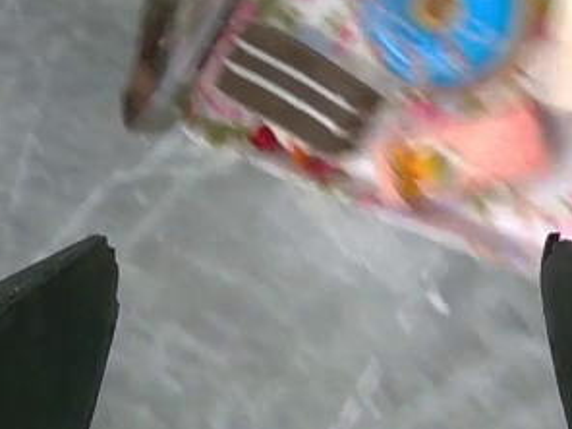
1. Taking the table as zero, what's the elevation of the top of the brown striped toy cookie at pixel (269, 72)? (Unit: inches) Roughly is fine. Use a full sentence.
The top of the brown striped toy cookie at pixel (269, 72) is 1 in above the table.
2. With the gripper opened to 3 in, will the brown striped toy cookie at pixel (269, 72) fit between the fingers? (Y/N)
Y.
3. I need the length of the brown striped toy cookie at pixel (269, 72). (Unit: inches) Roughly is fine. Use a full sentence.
The length of the brown striped toy cookie at pixel (269, 72) is about 3 in.
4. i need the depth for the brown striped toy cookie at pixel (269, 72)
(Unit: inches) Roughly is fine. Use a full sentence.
The brown striped toy cookie at pixel (269, 72) is at a depth of 13 in.
